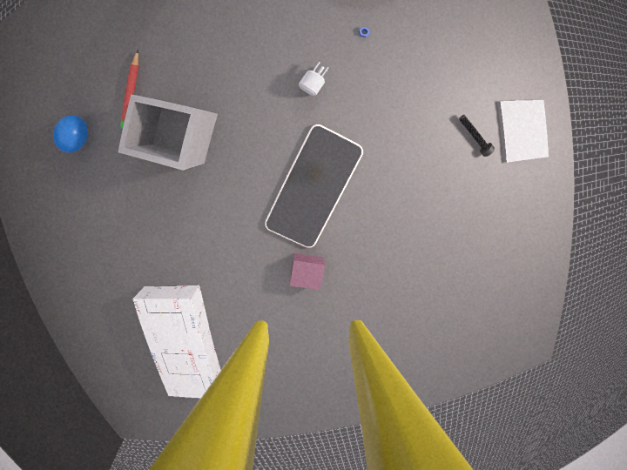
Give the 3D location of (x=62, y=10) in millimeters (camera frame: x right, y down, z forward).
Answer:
(-419, -374, 315)

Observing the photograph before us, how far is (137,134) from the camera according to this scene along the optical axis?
341 mm

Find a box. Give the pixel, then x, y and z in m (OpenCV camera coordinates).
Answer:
(178, 338), at (-0.209, 0.160, 0.446)

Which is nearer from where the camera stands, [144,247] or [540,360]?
[144,247]

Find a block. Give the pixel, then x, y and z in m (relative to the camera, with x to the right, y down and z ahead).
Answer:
(306, 271), at (-0.009, 0.051, 0.437)

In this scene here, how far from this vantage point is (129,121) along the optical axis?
311 mm

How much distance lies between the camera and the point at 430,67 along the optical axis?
1.257 feet

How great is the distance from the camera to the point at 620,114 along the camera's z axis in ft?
4.093

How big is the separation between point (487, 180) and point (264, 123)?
342 mm

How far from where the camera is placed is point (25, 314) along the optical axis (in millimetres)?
441

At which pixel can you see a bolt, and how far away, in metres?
(477,137), 0.399 metres

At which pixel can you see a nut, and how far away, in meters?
(364, 35), 0.362 meters

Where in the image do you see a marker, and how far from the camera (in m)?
[130,85], 0.360 m

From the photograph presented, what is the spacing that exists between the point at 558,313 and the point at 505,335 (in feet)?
0.489

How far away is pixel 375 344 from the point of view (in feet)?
0.394

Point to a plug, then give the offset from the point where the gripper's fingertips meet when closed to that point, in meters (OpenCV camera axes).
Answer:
(313, 81), offset (0.002, -0.234, 0.213)

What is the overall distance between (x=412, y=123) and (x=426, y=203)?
0.118m

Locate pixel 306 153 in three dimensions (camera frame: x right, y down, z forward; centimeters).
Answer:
(-0.9, -10.7, 40.8)

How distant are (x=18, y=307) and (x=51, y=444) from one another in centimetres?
28.7

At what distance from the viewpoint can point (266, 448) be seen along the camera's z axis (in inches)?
73.97

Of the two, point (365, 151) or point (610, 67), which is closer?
point (365, 151)

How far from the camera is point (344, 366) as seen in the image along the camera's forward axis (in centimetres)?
52.8

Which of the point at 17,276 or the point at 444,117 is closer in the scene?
the point at 444,117
